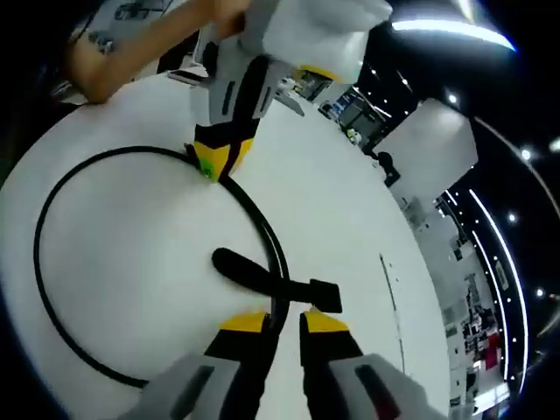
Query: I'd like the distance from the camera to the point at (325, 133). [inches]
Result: 29.4 in.
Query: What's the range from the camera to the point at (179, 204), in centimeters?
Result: 13.5 cm.
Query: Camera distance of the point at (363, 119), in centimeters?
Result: 426.7 cm.
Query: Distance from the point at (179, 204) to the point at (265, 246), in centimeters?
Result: 8.5 cm.
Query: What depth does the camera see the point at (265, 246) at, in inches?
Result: 6.6 in.
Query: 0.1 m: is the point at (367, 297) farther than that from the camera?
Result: Yes.
